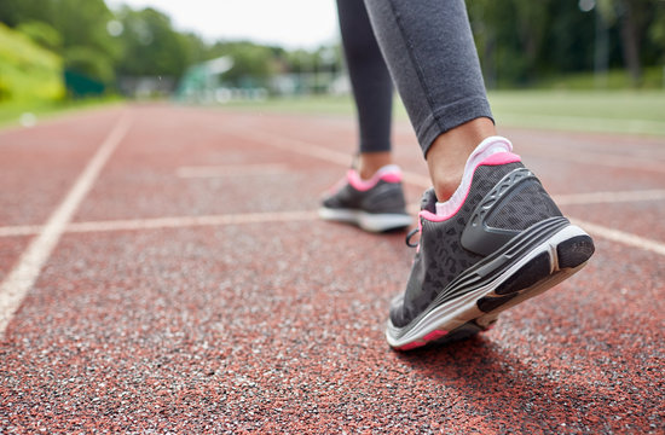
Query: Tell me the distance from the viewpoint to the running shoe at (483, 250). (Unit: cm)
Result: 74 cm from the camera.
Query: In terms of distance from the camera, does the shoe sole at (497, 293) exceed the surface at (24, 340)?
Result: No.
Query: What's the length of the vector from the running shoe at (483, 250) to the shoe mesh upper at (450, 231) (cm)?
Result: I'd say 4 cm.
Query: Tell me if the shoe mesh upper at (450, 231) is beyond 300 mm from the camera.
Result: Yes.
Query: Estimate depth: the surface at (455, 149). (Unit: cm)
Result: It's about 78 cm away.
